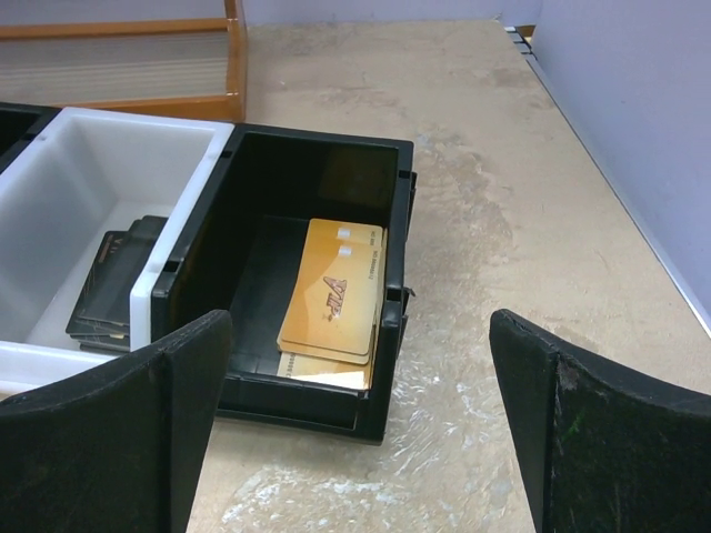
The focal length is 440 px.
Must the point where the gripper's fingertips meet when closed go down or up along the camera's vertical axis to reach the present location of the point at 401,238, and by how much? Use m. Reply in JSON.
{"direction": "up", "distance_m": 0.034}

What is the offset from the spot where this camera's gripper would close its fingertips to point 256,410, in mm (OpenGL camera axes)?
(-53, -54, -71)

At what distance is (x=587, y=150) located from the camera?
42.5cm

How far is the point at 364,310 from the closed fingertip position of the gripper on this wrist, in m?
0.13

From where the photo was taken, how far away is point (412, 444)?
0.811ft

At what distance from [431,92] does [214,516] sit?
0.43m

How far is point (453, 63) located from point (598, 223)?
268 mm

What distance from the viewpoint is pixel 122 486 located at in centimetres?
8.3

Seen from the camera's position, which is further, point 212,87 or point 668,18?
point 212,87

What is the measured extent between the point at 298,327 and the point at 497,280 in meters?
0.15

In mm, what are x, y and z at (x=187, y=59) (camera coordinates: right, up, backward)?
(-197, 239, -484)

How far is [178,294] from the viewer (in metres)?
0.22

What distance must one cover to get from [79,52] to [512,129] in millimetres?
481

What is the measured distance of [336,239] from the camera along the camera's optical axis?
1.032ft

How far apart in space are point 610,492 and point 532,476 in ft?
0.13

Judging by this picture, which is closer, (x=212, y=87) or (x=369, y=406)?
(x=369, y=406)

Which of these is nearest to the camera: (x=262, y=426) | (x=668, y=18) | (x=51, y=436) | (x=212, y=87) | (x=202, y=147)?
(x=51, y=436)

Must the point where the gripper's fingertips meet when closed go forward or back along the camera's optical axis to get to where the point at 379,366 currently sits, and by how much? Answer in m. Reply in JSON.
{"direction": "forward", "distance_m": 0.059}

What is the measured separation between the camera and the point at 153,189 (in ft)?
1.09

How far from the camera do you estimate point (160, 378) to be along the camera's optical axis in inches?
3.85

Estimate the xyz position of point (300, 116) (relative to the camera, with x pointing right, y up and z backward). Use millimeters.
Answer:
(-62, 156, -433)

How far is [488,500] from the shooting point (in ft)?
0.76

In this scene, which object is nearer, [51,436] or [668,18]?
[51,436]

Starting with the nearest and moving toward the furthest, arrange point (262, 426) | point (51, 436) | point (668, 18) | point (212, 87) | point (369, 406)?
point (51, 436) → point (369, 406) → point (262, 426) → point (668, 18) → point (212, 87)

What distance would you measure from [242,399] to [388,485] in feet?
0.30

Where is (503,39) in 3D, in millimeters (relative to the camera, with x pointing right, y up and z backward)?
(179, 296, -548)

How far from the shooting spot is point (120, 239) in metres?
0.31
